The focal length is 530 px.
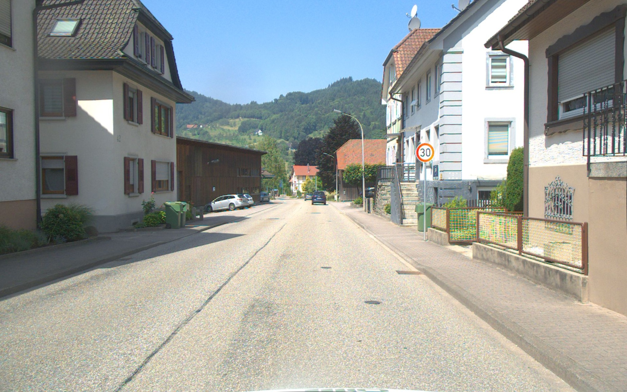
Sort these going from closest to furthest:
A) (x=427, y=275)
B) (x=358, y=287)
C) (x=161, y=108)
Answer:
(x=358, y=287), (x=427, y=275), (x=161, y=108)

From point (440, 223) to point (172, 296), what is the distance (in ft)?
32.6

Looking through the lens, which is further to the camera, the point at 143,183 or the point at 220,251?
the point at 143,183

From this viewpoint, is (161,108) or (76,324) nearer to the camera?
(76,324)

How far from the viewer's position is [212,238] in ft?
60.3

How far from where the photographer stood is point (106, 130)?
69.1 ft

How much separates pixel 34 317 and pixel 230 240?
10713mm

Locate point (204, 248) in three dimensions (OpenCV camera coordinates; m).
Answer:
(-3.24, 1.50, 15.00)

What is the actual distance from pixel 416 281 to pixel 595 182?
3.70m

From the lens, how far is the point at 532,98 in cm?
1165

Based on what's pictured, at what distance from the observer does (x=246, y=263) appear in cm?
1129

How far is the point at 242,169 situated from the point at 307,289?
6220cm

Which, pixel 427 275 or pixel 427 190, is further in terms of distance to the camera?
pixel 427 190

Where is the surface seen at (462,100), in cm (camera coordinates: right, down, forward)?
(553, -339, 2031)

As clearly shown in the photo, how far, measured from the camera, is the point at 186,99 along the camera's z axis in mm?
29593

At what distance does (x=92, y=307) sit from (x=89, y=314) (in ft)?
1.73

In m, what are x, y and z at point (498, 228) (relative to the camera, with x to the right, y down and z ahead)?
(3.58, 0.67, 10.49)

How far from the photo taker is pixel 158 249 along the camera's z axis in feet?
49.6

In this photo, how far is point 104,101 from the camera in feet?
69.1

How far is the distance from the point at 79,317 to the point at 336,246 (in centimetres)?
947

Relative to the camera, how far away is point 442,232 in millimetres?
15002

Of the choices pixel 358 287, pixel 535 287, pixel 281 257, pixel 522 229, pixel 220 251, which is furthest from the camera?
pixel 220 251

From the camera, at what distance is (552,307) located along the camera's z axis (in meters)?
6.66
